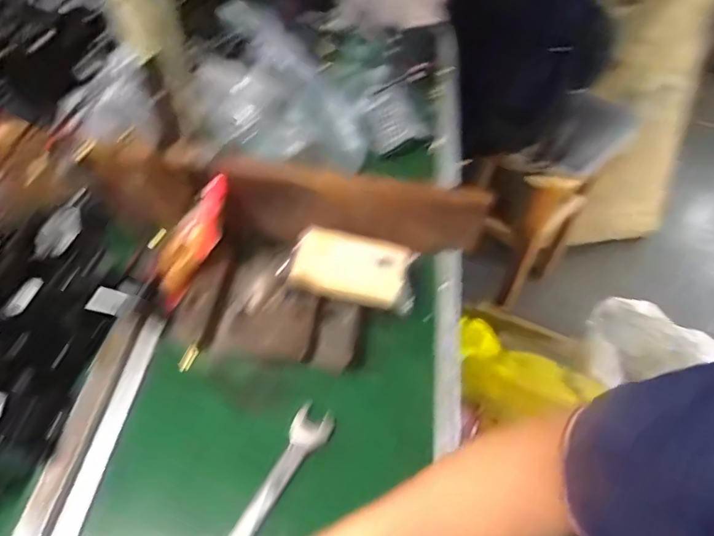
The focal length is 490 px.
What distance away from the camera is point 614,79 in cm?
106.1

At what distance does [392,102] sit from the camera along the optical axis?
23.75 inches

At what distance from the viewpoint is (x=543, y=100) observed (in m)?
0.879

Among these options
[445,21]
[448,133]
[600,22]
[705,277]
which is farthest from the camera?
[705,277]

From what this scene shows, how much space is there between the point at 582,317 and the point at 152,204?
1.340 m

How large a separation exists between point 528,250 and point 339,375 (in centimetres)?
110.2

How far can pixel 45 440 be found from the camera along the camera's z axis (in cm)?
36.3

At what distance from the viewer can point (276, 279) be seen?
1.329 feet

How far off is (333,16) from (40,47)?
43.6cm

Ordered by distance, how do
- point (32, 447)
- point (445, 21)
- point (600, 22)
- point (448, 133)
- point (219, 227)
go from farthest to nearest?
1. point (600, 22)
2. point (445, 21)
3. point (448, 133)
4. point (219, 227)
5. point (32, 447)

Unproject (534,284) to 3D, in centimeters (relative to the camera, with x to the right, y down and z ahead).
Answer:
(52.8, 5.0, 145.7)

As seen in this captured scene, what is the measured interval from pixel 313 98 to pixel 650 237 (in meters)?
1.257

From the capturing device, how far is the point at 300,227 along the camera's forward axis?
1.541 feet

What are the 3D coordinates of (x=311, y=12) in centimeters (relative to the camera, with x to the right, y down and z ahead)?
(-7.0, -39.8, 76.2)

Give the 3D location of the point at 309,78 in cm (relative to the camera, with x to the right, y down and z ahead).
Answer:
(-5.2, -21.0, 54.2)

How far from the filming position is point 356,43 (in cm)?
73.5

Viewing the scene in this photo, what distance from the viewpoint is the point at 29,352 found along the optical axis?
377 millimetres

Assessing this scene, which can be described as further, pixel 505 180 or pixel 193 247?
pixel 505 180

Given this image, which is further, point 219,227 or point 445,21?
point 445,21

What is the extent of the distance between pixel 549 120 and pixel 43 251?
0.814m

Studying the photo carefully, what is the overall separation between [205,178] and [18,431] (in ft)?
0.799

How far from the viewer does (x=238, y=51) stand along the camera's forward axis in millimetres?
511

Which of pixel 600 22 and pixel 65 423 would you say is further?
pixel 600 22
